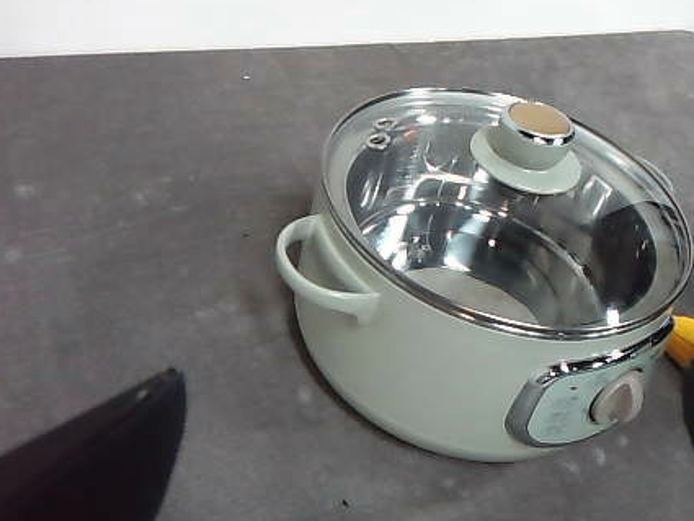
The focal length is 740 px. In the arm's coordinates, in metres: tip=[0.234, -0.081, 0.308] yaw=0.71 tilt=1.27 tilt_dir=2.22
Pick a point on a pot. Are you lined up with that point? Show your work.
Pot: at (441, 371)
Where the gripper would land if it went straight down: below the picture
Offset right in the picture ≈ 0.046 m
Offset up in the picture ≈ 0.185 m
Picture right, in the arm's axes = (cos(yaw), sin(yaw)) = (cos(0.71), sin(0.71)) = (0.758, 0.652)
Picture up, in the arm's axes = (-sin(yaw), cos(yaw)) = (-0.652, 0.758)
Move = offset right × picture right + offset up × picture up = 0.046 × (0.758, 0.652) + 0.185 × (-0.652, 0.758) = (-0.086, 0.170) m
Target = tip + move = (0.234, -0.081) + (-0.086, 0.170) = (0.148, 0.089) m
Distance to move = √((-0.086)² + 0.170²) = 0.191 m
Lined up (within 0.02 m)? 0.191 ≥ 0.02, so no
